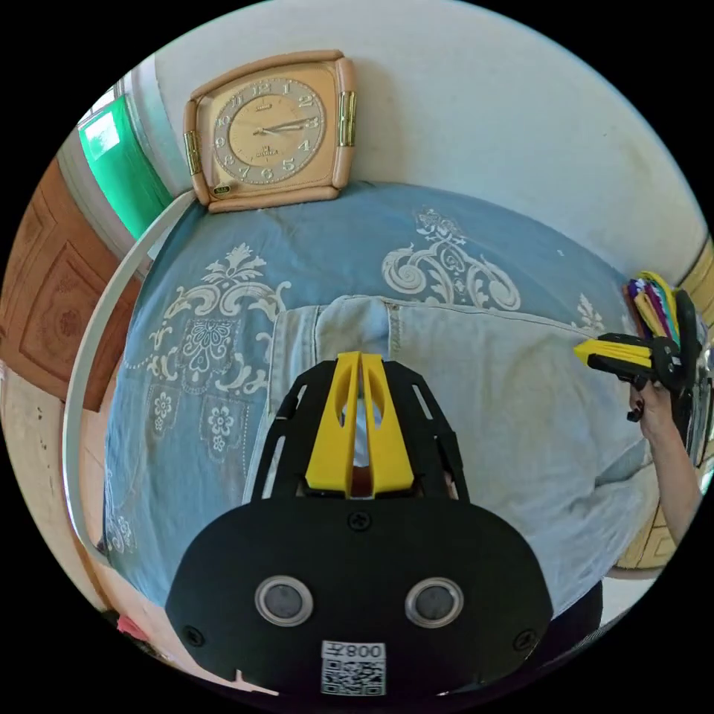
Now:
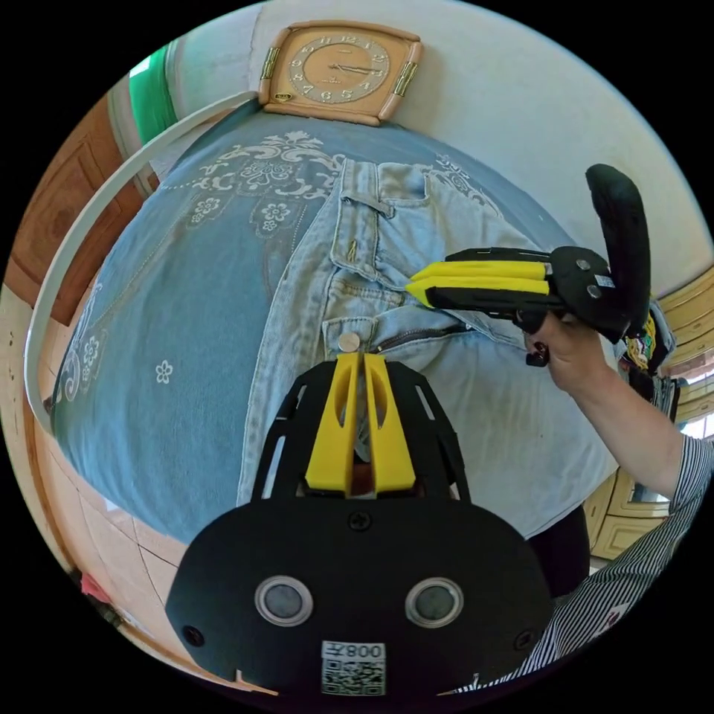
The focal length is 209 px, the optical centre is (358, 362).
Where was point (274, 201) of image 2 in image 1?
[217, 404]
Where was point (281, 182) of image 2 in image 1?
[220, 365]
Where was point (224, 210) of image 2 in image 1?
[177, 415]
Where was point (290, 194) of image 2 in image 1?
[230, 388]
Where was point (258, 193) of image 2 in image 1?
[200, 388]
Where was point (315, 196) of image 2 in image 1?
[256, 387]
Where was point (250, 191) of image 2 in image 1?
[193, 385]
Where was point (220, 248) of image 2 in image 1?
[186, 471]
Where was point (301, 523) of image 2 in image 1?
on the gripper
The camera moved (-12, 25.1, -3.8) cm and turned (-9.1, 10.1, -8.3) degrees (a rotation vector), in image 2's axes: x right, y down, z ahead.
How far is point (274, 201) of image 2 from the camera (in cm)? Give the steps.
In image 1: (217, 404)
Lens distortion: too large to triangulate
Estimated depth ≈ 26.8 cm
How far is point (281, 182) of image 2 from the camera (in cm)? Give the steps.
In image 1: (220, 365)
Lens distortion: too large to triangulate
Estimated depth ≈ 27.9 cm
